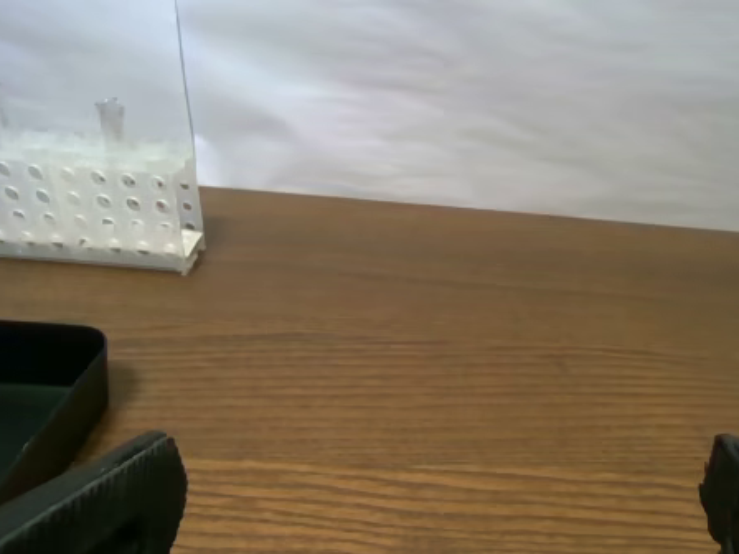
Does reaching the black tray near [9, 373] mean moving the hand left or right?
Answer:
Left.
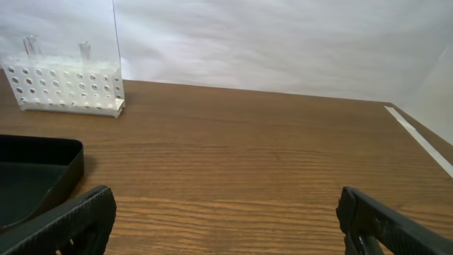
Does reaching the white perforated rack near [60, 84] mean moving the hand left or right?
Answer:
Left.
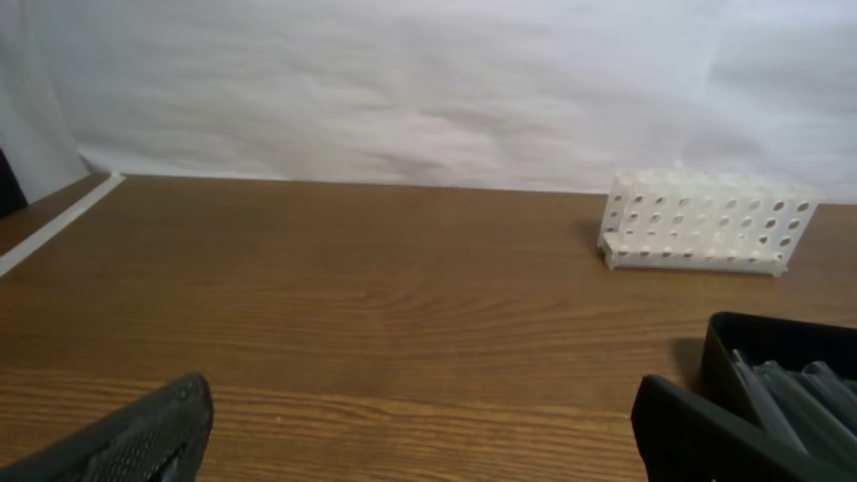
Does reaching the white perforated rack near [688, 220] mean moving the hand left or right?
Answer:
Right.
